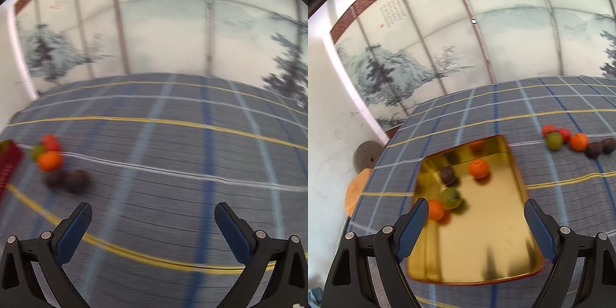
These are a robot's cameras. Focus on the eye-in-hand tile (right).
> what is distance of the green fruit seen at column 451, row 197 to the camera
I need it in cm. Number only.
23.3
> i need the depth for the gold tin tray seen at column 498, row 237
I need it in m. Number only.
0.185
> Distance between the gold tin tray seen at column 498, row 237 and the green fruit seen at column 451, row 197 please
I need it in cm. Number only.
9.8
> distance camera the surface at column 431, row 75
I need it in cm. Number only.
112.9
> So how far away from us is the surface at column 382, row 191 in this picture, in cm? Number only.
36.1
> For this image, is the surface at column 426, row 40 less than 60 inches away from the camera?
yes
